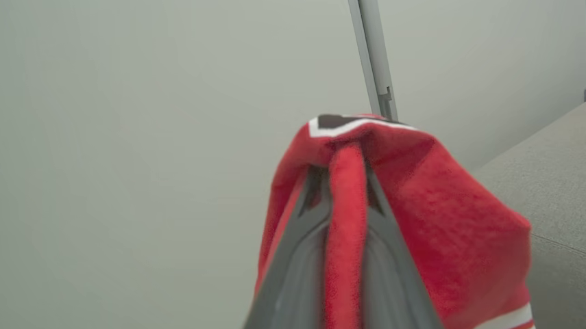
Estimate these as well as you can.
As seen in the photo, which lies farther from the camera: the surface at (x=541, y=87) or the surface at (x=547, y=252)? The surface at (x=541, y=87)
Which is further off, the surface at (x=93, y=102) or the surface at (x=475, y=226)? The surface at (x=93, y=102)
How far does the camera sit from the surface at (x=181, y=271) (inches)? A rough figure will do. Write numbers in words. Twenty-six inches
